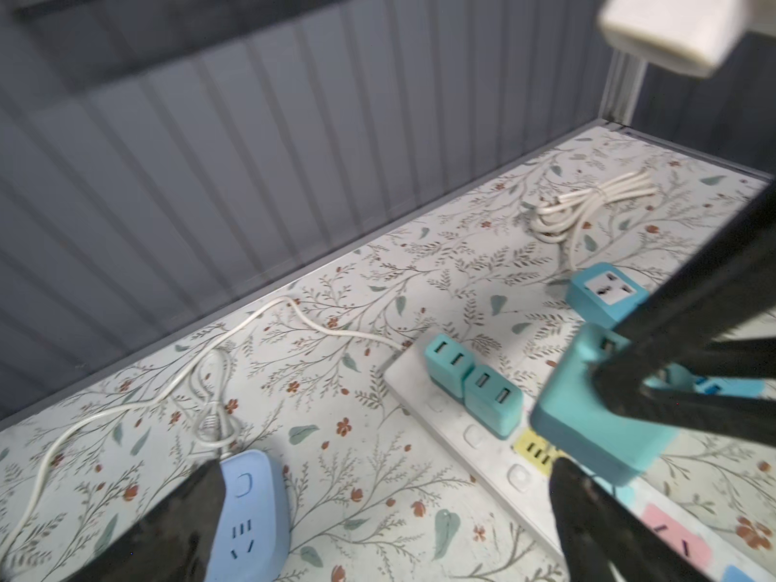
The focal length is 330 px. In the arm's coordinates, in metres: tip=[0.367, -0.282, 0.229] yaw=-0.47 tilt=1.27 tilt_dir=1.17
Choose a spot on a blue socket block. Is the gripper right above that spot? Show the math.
Blue socket block: pixel (616, 445)
Where the gripper would land: (446, 581)
Offset right in the picture ≈ 0.080 m
Offset up in the picture ≈ 0.016 m
Picture right, in the arm's axes = (cos(yaw), sin(yaw)) = (cos(-0.47), sin(-0.47)) = (0.892, -0.453)
Picture up, in the arm's axes = (-sin(yaw), cos(yaw)) = (0.453, 0.892)
Move = offset right × picture right + offset up × picture up = 0.080 × (0.892, -0.453) + 0.016 × (0.453, 0.892) = (0.079, -0.022) m
Goal = tip + move = (0.367, -0.282) + (0.079, -0.022) = (0.446, -0.304) m
Distance to move = √(0.079² + (-0.022)²) = 0.082 m
Lined up (within 0.02 m)? 0.082 ≥ 0.02, so no
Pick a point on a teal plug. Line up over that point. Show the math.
Teal plug: pixel (448, 358)
Where the gripper would land: (446, 581)
Offset right in the picture ≈ 0.026 m
Offset up in the picture ≈ 0.124 m
Picture right, in the arm's axes = (cos(yaw), sin(yaw)) = (cos(-0.47), sin(-0.47)) = (0.892, -0.453)
Picture up, in the arm's axes = (-sin(yaw), cos(yaw)) = (0.453, 0.892)
Move = offset right × picture right + offset up × picture up = 0.026 × (0.892, -0.453) + 0.124 × (0.453, 0.892) = (0.079, 0.099) m
Goal = tip + move = (0.367, -0.282) + (0.079, 0.099) = (0.446, -0.183) m
Distance to move = √(0.079² + 0.099²) = 0.127 m
Lined up already (within 0.02 m)? 0.127 ≥ 0.02, so no
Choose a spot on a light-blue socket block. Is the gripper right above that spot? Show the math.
Light-blue socket block: pixel (604, 294)
Where the gripper would land: (446, 581)
Offset right in the picture ≈ 0.191 m
Offset up in the picture ≈ 0.201 m
Picture right, in the arm's axes = (cos(yaw), sin(yaw)) = (cos(-0.47), sin(-0.47)) = (0.892, -0.453)
Picture up, in the arm's axes = (-sin(yaw), cos(yaw)) = (0.453, 0.892)
Move = offset right × picture right + offset up × picture up = 0.191 × (0.892, -0.453) + 0.201 × (0.453, 0.892) = (0.261, 0.093) m
Goal = tip + move = (0.367, -0.282) + (0.261, 0.093) = (0.628, -0.189) m
Distance to move = √(0.261² + 0.093²) = 0.277 m
Lined up (within 0.02 m)? 0.277 ≥ 0.02, so no
